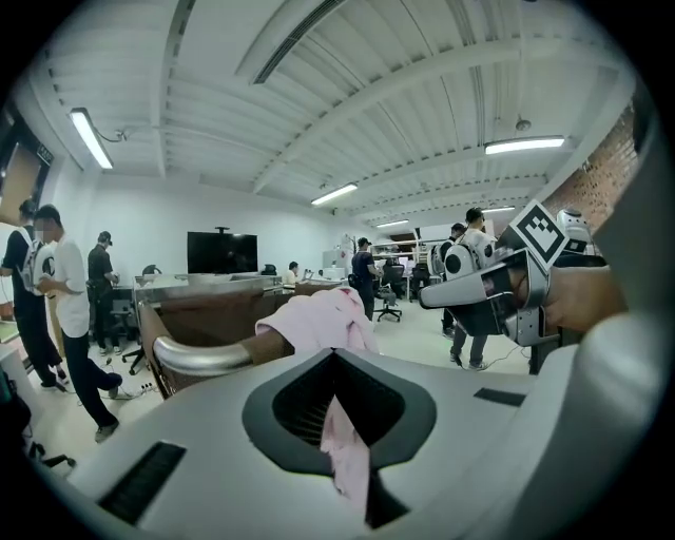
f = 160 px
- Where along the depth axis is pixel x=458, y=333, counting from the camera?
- 136.0 centimeters
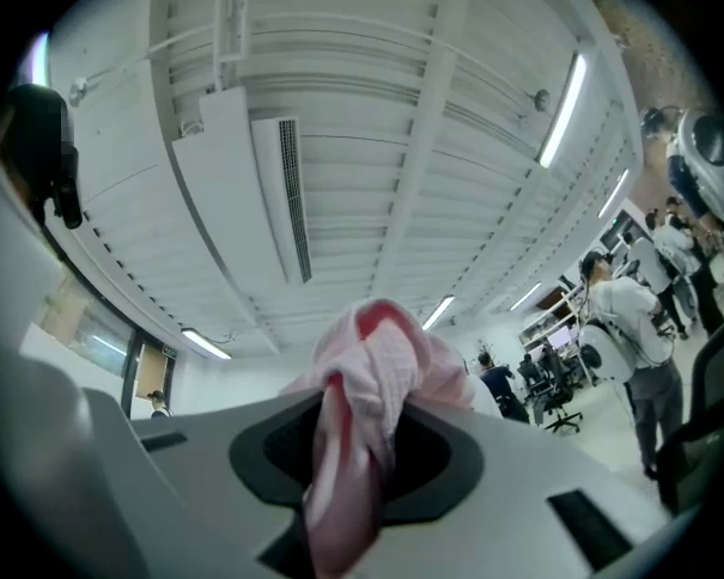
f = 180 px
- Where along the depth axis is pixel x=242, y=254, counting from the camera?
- 135.9 centimeters
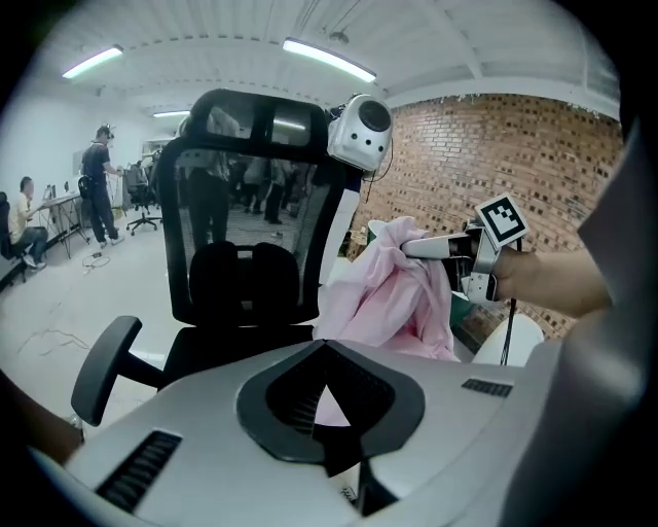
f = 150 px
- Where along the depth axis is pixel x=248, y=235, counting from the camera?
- 38.3 centimeters
